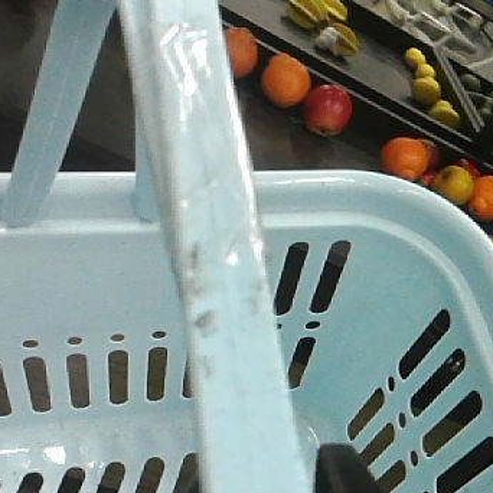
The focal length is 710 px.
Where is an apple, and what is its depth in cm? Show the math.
Position in the image: (327, 104)
Edge pixels: (327, 85), (327, 136)
Apparent span = 136 - 85 = 51 px
True span: about 10.2 cm
Depth = focal length * true span / apparent span = 710 * 10.2 / 51 = 142.0 cm
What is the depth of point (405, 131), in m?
1.530
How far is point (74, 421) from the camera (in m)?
0.328
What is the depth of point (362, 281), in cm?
27.2
